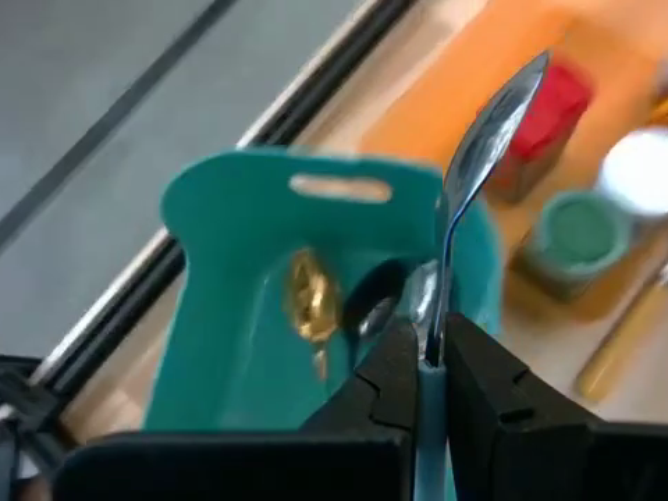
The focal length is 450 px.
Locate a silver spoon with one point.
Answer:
(483, 125)

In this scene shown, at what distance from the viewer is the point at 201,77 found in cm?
150.0

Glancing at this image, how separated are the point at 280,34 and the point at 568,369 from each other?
4.780 ft

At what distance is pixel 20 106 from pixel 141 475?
2.002m

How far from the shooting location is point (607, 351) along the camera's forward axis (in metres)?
0.279

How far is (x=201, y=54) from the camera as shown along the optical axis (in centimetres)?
152.4

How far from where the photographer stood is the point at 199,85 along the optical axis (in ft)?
4.891

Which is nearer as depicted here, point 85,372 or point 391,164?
point 391,164

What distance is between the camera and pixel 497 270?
202 millimetres

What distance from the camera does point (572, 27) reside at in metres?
0.352

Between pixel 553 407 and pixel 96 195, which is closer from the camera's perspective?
pixel 553 407

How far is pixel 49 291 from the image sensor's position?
1.398 meters

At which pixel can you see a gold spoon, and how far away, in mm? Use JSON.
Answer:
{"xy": [306, 295], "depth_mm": 316}

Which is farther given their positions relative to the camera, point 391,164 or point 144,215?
point 144,215

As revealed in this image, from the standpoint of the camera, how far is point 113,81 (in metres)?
1.592

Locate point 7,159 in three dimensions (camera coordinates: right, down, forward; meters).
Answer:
(-1.077, -0.302, 1.604)

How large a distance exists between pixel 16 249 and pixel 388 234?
1.537 m

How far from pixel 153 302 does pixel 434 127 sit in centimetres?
26.2

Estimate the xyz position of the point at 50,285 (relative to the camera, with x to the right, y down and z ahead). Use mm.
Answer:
(-826, 105, 1403)
